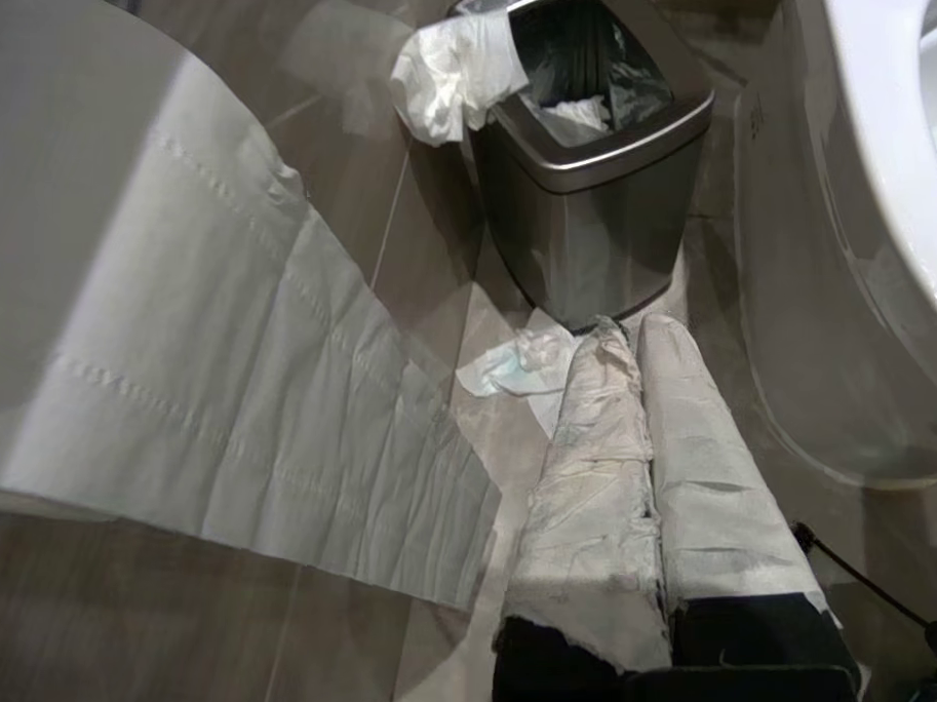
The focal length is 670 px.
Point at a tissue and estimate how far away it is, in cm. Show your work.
Position in the image: (458, 73)
Endpoints: (393, 99), (518, 59)
Span in pixels = √((518 - 393)² + (99 - 59)²) = 131 px
Physical span ≈ 10.5 cm
Depth = focal length × physical span / span in pixels = 670 × 10.5 / 131 = 53.7 cm
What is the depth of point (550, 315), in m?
0.790
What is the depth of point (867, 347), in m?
0.540
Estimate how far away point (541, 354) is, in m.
0.793
